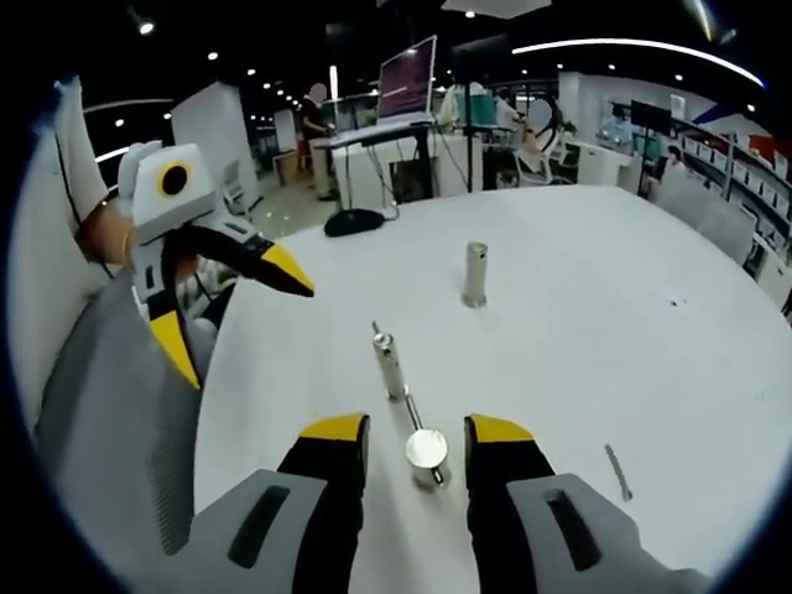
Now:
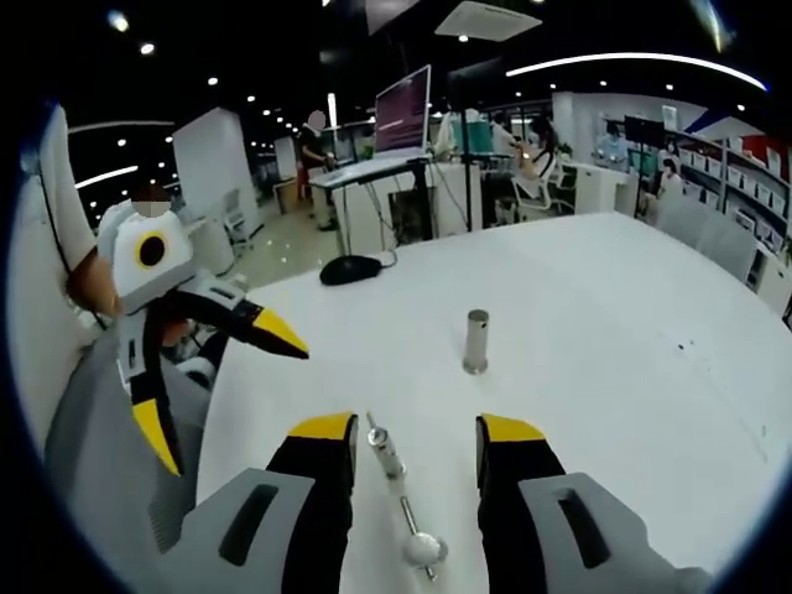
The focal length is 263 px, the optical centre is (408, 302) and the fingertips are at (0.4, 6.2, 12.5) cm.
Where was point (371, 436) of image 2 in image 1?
[377, 338]
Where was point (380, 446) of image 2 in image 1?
[384, 349]
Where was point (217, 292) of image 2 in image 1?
[230, 227]
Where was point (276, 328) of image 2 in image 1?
[284, 263]
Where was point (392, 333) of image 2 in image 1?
[394, 275]
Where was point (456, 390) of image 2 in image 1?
[455, 323]
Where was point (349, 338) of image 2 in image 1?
[352, 280]
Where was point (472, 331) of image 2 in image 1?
[471, 265]
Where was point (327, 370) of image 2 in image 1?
[331, 308]
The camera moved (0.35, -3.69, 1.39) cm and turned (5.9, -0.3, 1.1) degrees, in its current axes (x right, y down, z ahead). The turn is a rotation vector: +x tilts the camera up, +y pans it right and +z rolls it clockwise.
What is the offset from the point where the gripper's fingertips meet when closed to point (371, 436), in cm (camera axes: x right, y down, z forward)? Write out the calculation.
Same point in image 1: (377, 338)
Lens distortion: too large to triangulate
Depth ≈ 14.1 cm
Right of the camera ≈ -2.2 cm
Down from the camera ≈ 7.9 cm
Offset = (right, down, depth) − fingertips = (-2.2, 7.9, 14.1) − (0.4, 6.2, 12.5) = (-2.6, 1.7, 1.6) cm
Between the fingers? no
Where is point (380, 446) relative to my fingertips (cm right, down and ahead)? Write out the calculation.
Same point in image 1: (384, 349)
Lens distortion: too large to triangulate
Depth ≈ 13.6 cm
Right of the camera ≈ -1.7 cm
Down from the camera ≈ 8.3 cm
Offset = (right, down, depth) − fingertips = (-1.7, 8.3, 13.6) − (0.4, 6.2, 12.5) = (-2.1, 2.1, 1.1) cm
Between the fingers? no
